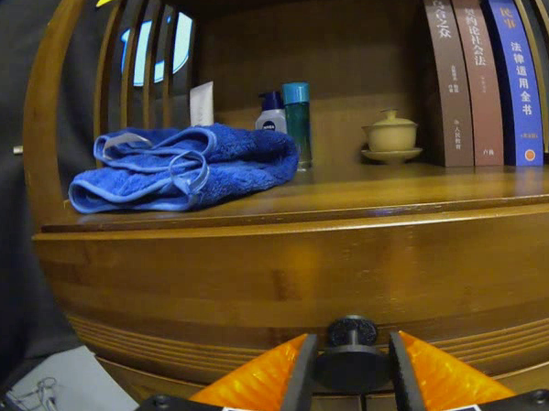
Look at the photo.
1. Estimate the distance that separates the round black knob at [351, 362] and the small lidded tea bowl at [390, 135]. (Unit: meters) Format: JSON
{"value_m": 0.339}
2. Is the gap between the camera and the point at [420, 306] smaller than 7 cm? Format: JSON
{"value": false}
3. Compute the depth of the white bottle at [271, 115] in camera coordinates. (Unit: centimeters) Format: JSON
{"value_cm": 43.6}
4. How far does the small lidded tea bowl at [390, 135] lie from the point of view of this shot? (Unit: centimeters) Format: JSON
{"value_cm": 36.6}
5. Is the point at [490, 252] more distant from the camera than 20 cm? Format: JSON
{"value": false}
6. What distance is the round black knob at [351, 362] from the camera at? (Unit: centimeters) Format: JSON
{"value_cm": 10.8}
